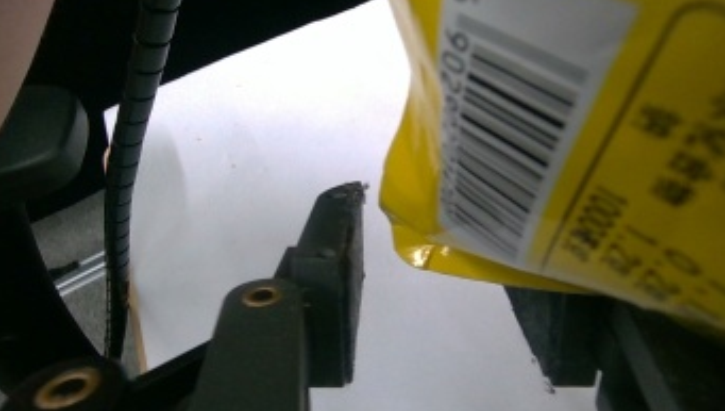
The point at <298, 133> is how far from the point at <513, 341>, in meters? Somewhere around 0.183 m.
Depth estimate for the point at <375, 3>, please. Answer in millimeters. I'd estimate 384 mm.
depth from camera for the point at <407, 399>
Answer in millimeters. Estimated at 181 mm.
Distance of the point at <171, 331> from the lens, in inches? The depth is 8.9 in.
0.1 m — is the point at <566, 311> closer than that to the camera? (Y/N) Y
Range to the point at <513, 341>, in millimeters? I'd estimate 184 mm.
